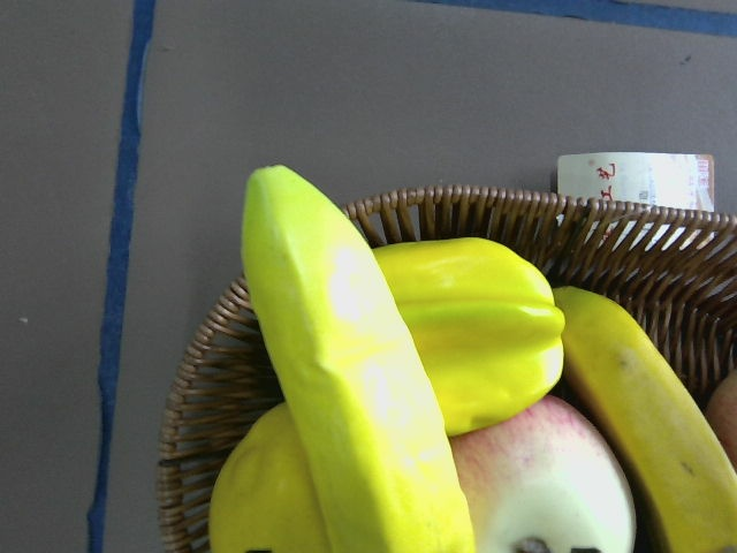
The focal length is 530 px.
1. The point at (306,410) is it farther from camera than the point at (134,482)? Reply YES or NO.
NO.
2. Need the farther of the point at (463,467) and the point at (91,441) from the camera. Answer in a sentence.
The point at (91,441) is further.
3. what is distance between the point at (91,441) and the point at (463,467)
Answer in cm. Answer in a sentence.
My estimate is 18.0 cm.
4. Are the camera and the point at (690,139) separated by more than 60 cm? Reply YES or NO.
NO.
